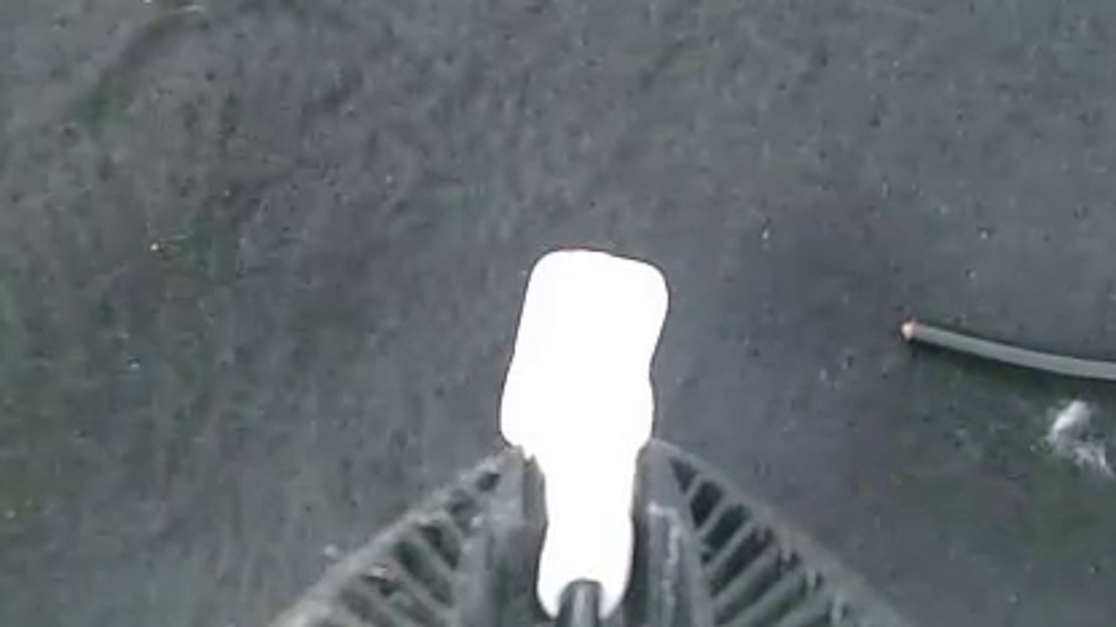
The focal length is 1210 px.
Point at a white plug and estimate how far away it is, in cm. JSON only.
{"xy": [580, 373], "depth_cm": 13.7}
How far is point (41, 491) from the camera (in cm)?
17.9
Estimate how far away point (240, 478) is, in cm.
17.9
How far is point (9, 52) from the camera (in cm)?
18.3
